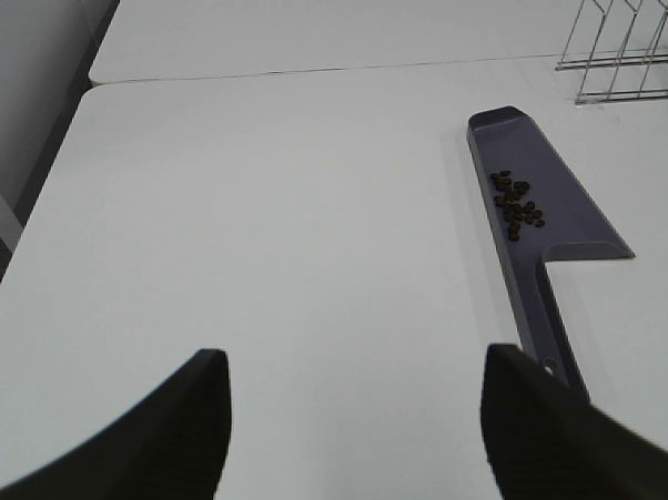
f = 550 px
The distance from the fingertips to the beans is 353 millimetres.
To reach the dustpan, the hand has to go right.
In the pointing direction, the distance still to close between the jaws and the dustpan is 314 millimetres.
